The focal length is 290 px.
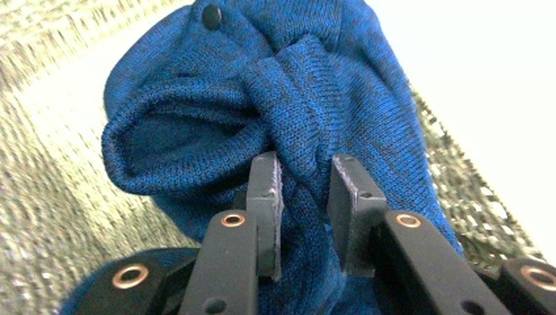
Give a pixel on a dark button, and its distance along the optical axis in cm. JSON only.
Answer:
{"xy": [211, 15], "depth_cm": 13.4}

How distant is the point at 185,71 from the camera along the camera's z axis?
122 millimetres

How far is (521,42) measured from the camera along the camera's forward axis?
0.308 m

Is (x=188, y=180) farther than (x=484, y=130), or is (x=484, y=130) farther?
(x=484, y=130)

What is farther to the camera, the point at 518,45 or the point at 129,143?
the point at 518,45

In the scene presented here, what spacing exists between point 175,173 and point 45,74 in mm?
266

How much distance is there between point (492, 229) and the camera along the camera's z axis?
0.175 m

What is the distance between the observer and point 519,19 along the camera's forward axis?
31.2cm

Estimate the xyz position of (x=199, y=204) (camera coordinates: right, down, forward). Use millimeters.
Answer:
(-33, 19, 119)

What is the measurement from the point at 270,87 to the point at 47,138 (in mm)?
264

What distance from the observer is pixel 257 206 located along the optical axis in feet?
0.247

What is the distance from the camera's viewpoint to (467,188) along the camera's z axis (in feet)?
0.573

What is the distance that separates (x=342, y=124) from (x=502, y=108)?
11.04 inches

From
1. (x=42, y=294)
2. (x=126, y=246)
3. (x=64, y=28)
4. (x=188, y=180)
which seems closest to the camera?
(x=188, y=180)

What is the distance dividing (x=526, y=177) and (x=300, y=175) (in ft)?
1.012

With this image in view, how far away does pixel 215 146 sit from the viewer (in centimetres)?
11.0

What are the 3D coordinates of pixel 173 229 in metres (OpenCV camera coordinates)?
(-0.093, 0.064, 0.254)

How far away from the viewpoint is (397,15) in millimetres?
304
